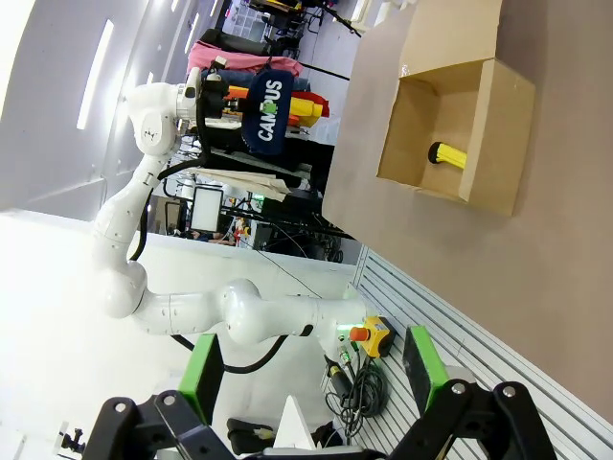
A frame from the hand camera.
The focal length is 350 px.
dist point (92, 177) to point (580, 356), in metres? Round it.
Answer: 4.1 meters
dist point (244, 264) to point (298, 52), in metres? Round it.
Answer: 5.8 meters
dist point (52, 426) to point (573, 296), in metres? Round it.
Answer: 2.9 meters
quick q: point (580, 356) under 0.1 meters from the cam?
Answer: no
